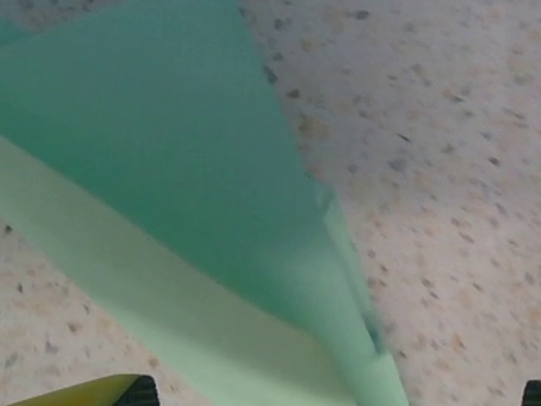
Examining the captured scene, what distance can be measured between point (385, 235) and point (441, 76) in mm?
44

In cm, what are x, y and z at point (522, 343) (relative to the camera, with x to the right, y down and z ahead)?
(7.1, 4.0, 16.1)

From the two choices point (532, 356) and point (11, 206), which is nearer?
point (11, 206)

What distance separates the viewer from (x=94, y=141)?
0.458ft

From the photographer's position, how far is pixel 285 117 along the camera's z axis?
0.147 metres

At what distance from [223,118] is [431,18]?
6.0 centimetres

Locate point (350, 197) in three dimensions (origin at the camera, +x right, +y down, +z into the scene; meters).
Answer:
(0.021, -0.001, 0.151)

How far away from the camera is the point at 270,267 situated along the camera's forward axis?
0.148 meters

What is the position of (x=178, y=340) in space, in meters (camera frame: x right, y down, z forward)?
(-0.022, 0.033, 0.147)

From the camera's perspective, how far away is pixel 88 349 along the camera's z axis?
0.148 m

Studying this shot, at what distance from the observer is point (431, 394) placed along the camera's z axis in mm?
159

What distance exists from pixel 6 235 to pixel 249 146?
60 mm

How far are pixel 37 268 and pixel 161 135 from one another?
43mm

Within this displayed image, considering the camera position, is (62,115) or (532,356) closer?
(62,115)

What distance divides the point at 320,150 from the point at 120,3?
58 millimetres

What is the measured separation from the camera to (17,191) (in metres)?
0.140

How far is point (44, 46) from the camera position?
0.136 m

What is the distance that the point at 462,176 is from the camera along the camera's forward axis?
0.504ft

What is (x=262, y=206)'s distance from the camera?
5.77 inches

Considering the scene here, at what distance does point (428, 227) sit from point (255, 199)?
0.047 metres
